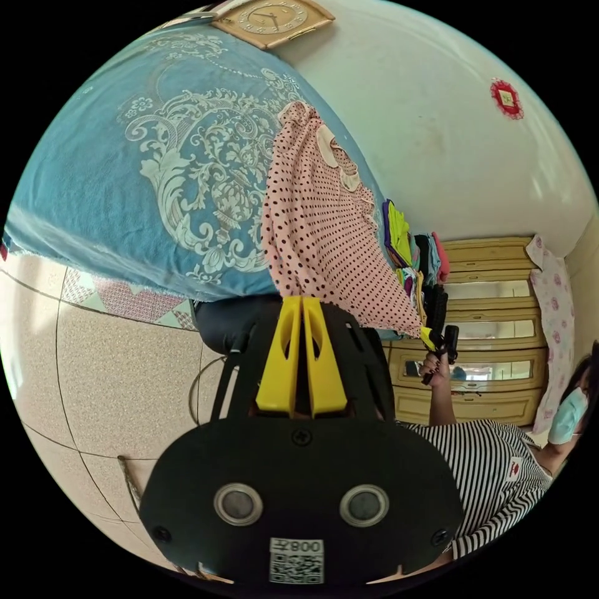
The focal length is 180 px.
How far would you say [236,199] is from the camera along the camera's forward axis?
24.9 cm

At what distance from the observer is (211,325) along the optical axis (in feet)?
1.27

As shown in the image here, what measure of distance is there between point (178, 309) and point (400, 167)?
1.67 metres

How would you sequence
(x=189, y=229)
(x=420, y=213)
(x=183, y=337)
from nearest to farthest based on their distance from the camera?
(x=189, y=229) < (x=183, y=337) < (x=420, y=213)

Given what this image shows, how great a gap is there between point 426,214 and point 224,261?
1917 millimetres

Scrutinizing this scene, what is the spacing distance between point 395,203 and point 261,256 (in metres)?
1.62

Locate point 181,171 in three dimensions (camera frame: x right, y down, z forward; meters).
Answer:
(-0.171, -0.190, 0.169)

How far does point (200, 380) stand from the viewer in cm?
74.1

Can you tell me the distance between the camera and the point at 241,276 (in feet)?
0.92

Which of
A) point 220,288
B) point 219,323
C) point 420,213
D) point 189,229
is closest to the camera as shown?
point 189,229

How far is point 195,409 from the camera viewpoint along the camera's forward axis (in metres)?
0.70

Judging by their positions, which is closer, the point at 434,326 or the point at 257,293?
the point at 257,293

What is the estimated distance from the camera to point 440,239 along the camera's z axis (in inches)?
64.49

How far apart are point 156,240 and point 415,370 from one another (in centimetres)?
216.9

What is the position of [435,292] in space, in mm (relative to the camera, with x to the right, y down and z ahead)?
(1160, -111, 1253)

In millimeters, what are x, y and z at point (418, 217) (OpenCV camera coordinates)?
(1175, -882, 1404)

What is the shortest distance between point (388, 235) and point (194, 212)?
48.20 inches

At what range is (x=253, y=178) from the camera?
10.83 inches

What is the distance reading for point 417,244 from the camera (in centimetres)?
138.0

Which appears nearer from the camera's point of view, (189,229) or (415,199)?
(189,229)

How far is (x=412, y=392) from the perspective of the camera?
1.56 m

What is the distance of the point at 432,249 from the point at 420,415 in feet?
5.79

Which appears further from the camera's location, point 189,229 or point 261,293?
point 261,293
